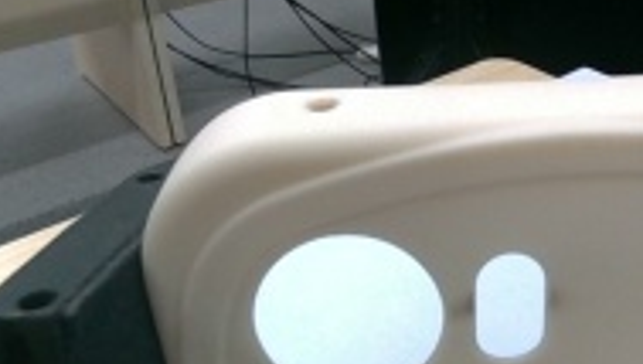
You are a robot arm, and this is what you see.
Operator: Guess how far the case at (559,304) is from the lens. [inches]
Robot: 2.9 inches
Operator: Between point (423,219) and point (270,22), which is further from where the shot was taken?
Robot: point (270,22)
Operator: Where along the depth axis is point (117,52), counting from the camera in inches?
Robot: 72.6 inches
